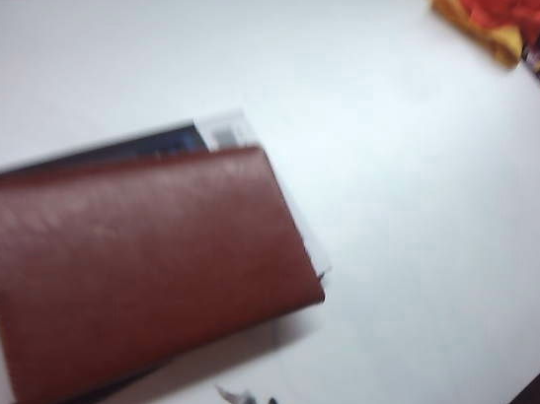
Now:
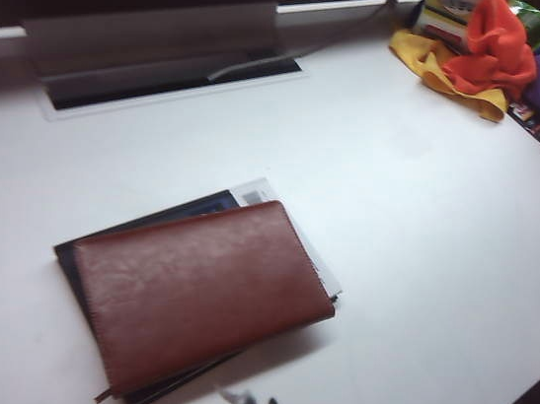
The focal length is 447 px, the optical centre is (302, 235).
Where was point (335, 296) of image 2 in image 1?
[322, 273]
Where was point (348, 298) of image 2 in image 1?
[335, 274]
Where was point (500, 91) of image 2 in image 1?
[516, 30]
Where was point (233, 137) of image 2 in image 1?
[202, 51]
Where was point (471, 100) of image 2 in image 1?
[486, 37]
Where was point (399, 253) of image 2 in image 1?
[397, 220]
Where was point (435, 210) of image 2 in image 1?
[440, 169]
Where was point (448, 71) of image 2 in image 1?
out of view
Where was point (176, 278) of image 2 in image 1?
[117, 246]
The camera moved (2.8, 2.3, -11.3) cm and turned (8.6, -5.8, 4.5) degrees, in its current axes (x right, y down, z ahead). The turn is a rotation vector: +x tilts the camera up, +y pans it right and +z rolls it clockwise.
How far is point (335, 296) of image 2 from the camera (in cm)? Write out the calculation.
Match in image 1: (322, 273)
Lens distortion: small
Without the rotation = (322, 273) rotated by (-8.6, 5.8, -4.5) degrees = (375, 339)
Disparity in y = 339 − 296 = 43 px
Pixels from centre = 339 − 235 = 104 px
Depth = (focal length × move down − pixels from centre × move ahead) ÷ disparity = (447 × 2.3 − 104 × (-11.3)) ÷ 43 = (1028.1 − (-1175.2)) ÷ 43 = 2203.3 ÷ 43 = 51.2 cm
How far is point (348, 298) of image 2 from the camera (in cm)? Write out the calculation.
Match in image 1: (335, 274)
Lens distortion: small
Without the rotation = (335, 274) rotated by (-8.6, 5.8, -4.5) degrees = (388, 339)
Disparity in y = 339 − 298 = 41 px
Pixels from centre = 339 − 235 = 104 px
Depth = (focal length × move down − pixels from centre × move ahead) ÷ disparity = (447 × 2.3 − 104 × (-11.3)) ÷ 41 = (1028.1 − (-1175.2)) ÷ 41 = 2203.3 ÷ 41 = 53.7 cm
